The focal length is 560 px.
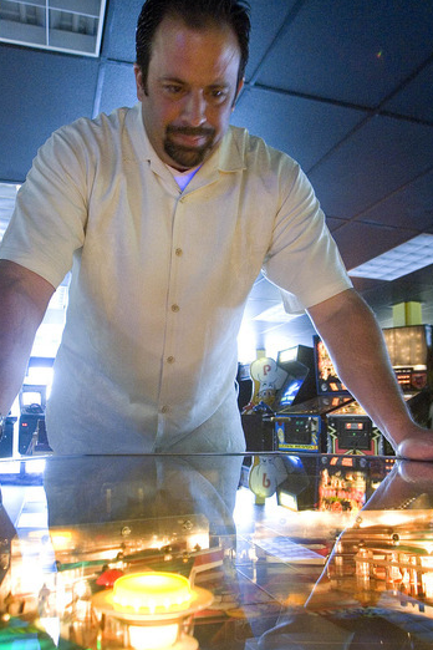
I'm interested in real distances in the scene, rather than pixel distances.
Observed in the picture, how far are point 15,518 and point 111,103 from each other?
2.96 m

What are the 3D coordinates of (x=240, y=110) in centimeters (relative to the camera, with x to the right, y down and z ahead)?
(13, -116, 318)

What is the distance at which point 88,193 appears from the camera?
1.28 m

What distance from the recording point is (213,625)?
10.7 inches

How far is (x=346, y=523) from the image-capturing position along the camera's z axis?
57 cm

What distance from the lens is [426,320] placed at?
818 cm

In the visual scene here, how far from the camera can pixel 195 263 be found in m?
1.32

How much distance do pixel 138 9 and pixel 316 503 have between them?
94.5 inches

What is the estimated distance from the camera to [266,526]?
0.55m

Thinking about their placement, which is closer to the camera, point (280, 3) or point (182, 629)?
point (182, 629)

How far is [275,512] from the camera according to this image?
2.11 ft

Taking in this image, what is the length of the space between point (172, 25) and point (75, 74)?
1.86 metres

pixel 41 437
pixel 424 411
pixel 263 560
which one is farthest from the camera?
pixel 41 437

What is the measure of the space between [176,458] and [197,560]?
0.71 m

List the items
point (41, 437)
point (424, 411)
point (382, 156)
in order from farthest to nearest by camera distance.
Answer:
point (41, 437) > point (424, 411) > point (382, 156)

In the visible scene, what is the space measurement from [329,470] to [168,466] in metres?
0.33

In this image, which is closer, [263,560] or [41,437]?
[263,560]

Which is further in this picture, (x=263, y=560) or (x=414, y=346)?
(x=414, y=346)

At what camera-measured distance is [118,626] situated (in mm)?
263

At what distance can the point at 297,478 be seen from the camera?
0.96 m

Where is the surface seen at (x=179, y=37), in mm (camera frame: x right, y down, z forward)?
(-75, -575, 1193)

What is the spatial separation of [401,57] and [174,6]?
1860 mm

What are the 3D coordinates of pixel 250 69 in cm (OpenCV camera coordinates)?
(16, -122, 283)
